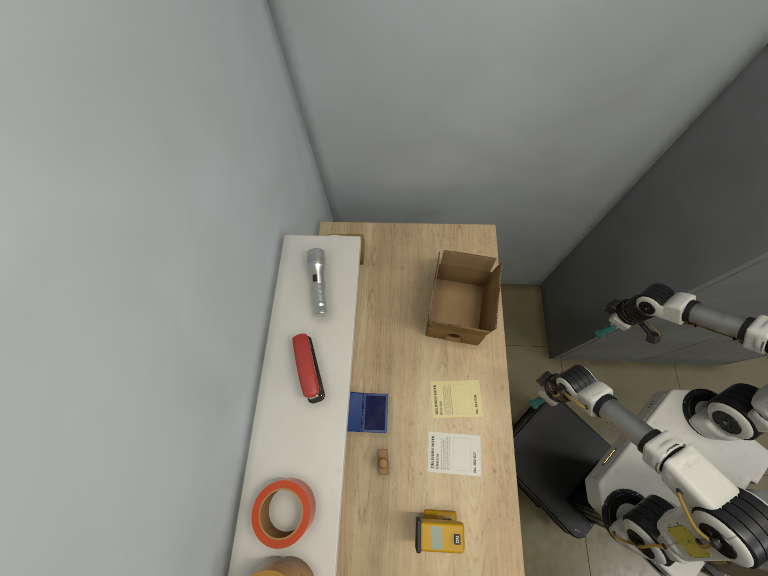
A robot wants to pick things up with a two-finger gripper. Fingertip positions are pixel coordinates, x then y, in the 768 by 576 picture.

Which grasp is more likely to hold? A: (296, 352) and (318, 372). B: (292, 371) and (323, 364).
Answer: B

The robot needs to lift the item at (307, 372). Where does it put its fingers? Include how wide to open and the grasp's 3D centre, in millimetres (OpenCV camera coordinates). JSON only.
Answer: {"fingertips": [[295, 369], [320, 362]], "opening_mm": 55, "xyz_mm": [-164, 168, 781]}

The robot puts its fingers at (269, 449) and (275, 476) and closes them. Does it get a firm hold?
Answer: No

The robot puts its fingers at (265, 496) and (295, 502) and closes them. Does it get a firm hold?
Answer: No

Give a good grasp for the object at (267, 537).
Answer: [[272, 474], [279, 502]]

